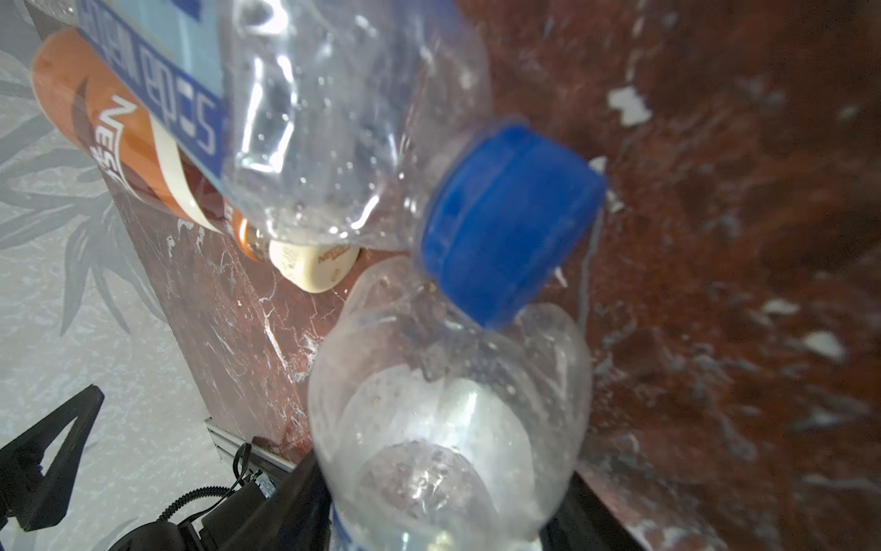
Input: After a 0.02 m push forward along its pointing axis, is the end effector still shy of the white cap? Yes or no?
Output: yes
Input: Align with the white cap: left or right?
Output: left
